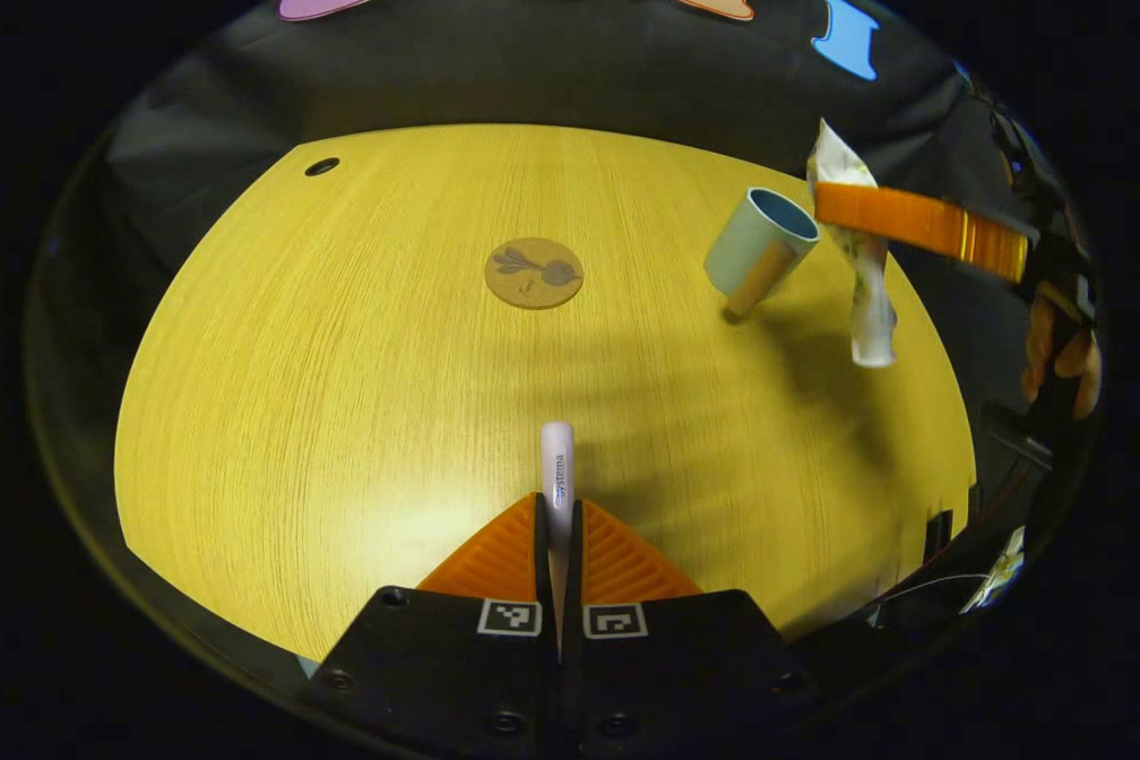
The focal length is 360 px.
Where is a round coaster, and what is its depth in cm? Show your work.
Position in the image: (534, 274)
Edges: (484, 273), (583, 273)
Size in pixels = 583 - 484 = 99 px
True size: about 8.0 cm
Depth = focal length * true size / size in pixels = 360 * 8.0 / 99 = 29.1 cm
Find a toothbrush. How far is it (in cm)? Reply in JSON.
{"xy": [558, 475], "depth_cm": 14.1}
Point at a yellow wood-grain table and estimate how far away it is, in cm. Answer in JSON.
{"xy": [314, 397], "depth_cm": 20.9}
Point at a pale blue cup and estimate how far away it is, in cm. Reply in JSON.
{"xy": [759, 242], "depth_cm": 24.1}
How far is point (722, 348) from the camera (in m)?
0.275
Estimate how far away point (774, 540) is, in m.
0.198
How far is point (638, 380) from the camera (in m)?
0.250
